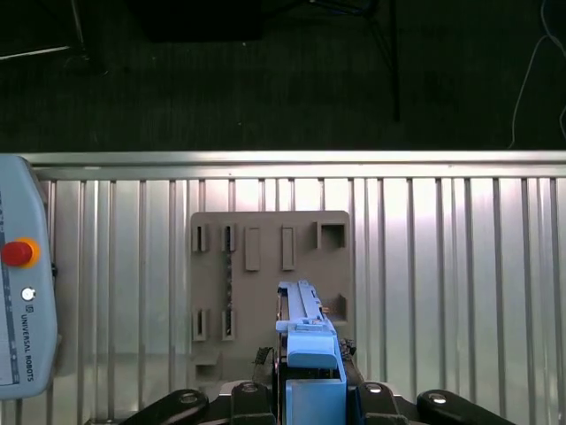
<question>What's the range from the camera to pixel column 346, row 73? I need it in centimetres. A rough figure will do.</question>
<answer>129 centimetres</answer>
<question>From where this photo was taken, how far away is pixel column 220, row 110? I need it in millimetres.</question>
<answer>1286 millimetres</answer>
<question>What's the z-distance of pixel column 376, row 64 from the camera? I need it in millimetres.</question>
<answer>1292 millimetres</answer>
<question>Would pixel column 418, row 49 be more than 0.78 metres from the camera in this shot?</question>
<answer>yep</answer>
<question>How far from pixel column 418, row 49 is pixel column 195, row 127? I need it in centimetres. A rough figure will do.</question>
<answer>88 centimetres</answer>
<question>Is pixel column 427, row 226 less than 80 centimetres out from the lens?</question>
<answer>yep</answer>
